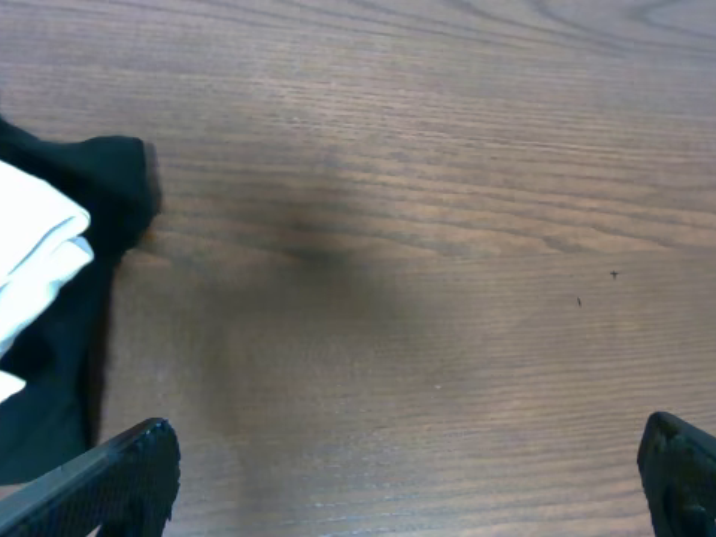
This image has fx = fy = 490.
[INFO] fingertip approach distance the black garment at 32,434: 8 cm
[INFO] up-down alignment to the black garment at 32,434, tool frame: down by 8 cm
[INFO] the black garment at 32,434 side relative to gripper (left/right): left
